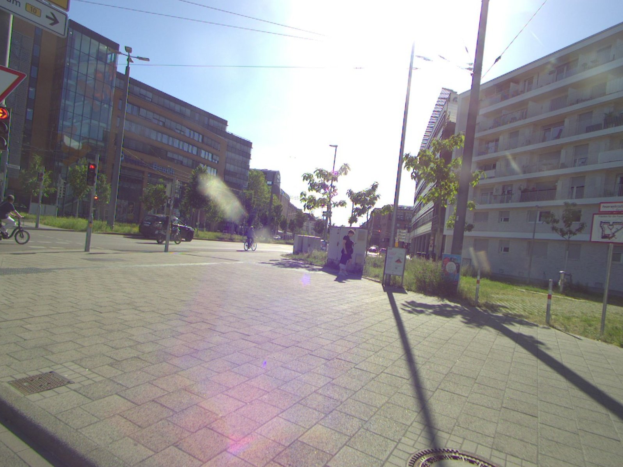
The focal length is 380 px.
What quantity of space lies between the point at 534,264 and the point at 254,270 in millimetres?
34272

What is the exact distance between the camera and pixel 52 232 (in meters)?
21.6

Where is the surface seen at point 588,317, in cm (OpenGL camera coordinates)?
(763, -224, -1062)

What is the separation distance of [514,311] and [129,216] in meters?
76.4

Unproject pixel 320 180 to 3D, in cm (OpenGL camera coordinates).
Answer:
(55, 321, -2453)

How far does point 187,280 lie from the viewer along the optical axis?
936cm

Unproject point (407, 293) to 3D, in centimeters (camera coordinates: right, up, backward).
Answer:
(284, -170, -1135)

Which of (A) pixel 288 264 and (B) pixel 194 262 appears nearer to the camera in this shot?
(B) pixel 194 262

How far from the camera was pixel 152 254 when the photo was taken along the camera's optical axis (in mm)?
16234

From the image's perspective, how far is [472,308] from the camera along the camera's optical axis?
970 centimetres

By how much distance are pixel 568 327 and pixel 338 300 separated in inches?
192

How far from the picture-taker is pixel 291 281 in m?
11.3

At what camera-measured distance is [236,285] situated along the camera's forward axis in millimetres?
9336

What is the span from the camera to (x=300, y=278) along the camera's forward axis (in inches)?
485

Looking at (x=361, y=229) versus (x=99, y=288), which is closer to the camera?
(x=99, y=288)

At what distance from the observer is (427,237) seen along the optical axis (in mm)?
62456

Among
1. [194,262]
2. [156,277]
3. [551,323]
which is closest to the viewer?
[551,323]

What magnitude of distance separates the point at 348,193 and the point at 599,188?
20.7 metres

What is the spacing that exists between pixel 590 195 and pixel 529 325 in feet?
105

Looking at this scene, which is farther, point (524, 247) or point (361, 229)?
point (524, 247)

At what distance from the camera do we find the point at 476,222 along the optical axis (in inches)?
1778

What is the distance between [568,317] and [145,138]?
79.4m

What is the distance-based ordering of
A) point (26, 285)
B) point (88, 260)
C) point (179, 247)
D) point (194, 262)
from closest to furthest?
point (26, 285) < point (88, 260) < point (194, 262) < point (179, 247)
